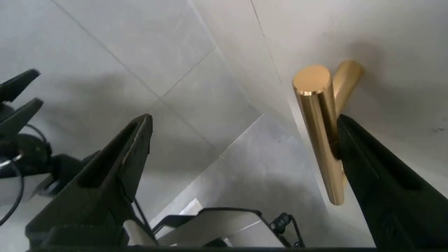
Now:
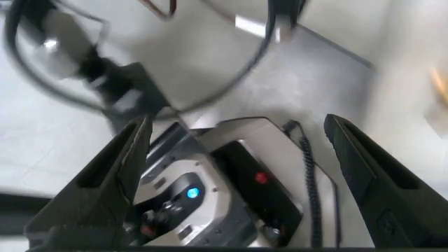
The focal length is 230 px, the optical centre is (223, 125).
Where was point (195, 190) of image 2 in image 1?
out of view
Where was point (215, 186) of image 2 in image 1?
out of view
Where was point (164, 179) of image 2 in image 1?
out of view
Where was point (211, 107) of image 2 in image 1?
[185, 188]
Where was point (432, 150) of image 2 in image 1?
out of view
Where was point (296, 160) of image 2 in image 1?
out of view
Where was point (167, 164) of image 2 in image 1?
out of view
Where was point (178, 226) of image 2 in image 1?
out of view
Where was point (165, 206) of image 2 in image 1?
out of view
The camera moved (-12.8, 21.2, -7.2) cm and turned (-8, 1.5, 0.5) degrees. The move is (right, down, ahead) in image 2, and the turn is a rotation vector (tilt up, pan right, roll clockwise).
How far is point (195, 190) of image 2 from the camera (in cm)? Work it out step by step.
Match in image 1: out of view, so can't triangulate
Depth ≈ 49.7 cm
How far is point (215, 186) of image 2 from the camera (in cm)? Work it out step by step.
Match in image 1: out of view, so can't triangulate
Depth ≈ 48.3 cm
